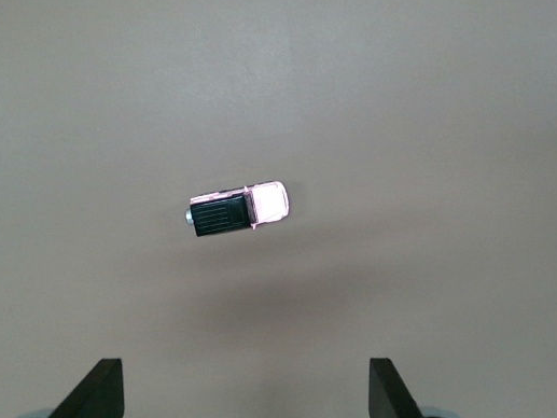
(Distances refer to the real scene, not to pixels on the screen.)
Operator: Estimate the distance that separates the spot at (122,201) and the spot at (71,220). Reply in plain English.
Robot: Straight line: 77 mm.
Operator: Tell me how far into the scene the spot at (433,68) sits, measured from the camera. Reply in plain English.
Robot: Around 543 mm.
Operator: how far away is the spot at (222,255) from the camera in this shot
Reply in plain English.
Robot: Looks like 584 mm.
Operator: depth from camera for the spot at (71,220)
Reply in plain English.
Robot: Around 574 mm.
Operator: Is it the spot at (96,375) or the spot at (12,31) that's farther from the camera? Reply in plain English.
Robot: That would be the spot at (12,31).
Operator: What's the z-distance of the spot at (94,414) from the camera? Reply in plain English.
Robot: It's about 127 mm away.
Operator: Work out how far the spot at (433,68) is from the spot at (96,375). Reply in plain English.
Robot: Estimated: 540 mm.
